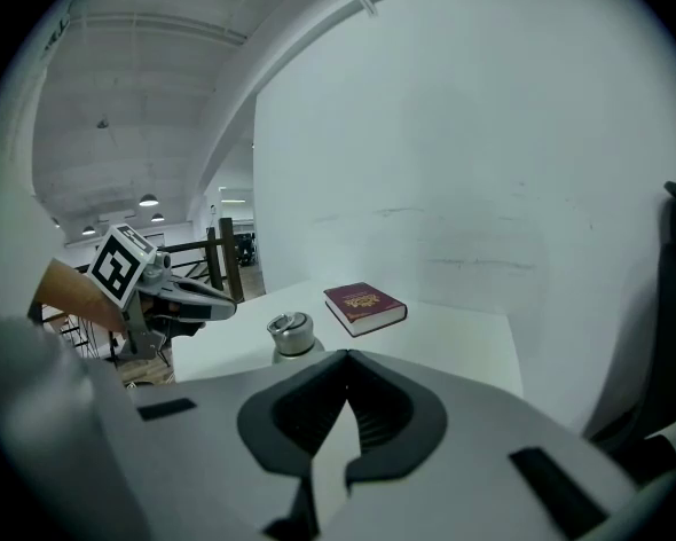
Operator: Tell me the distance between the camera and the spot at [493, 175].
(A) 0.134 m
(B) 0.202 m
(C) 0.306 m
Robot: (C)
Operator: The spot at [438, 149] is it farther from camera than the cup at pixel [290, 335]?
(A) No
(B) Yes
Robot: (B)
Operator: Tell me the distance from the viewpoint to the spot at [457, 122].
(A) 0.150 m
(B) 0.319 m
Robot: (B)
Operator: Camera distance of the spot at [431, 123]?
(A) 0.170 m
(B) 0.365 m
Robot: (B)
Operator: From the camera, how far is the spot at [249, 214]?
(A) 19.095 m
(B) 4.629 m
(C) 9.402 m
(D) 2.279 m
Robot: (B)
Operator: Camera-to-spot at [228, 224] range?
(A) 1.385 m
(B) 2.036 m
Robot: (B)
Operator: What's the distance to the spot at [469, 248] from the camera position?
(A) 0.389 m
(B) 0.230 m
Robot: (A)
Operator: For the log: distance between the spot at [228, 224] and the cup at pixel [290, 335]?
(A) 2.410 m
(B) 1.169 m
Robot: (A)
